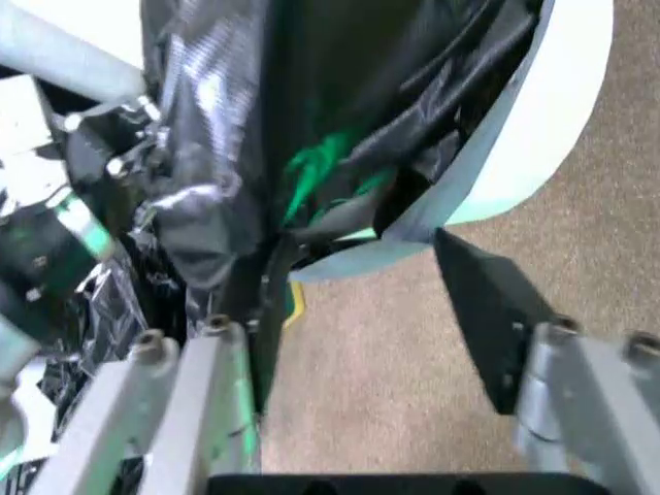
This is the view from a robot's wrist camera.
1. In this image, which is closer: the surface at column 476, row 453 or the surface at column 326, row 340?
surface at column 476, row 453
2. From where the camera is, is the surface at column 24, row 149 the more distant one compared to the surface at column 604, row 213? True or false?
false
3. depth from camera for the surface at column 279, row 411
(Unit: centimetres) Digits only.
66.0
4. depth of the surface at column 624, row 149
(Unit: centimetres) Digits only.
33.2
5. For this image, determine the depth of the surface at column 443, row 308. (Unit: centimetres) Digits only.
44.6
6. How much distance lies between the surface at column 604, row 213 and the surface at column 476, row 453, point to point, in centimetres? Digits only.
23.9
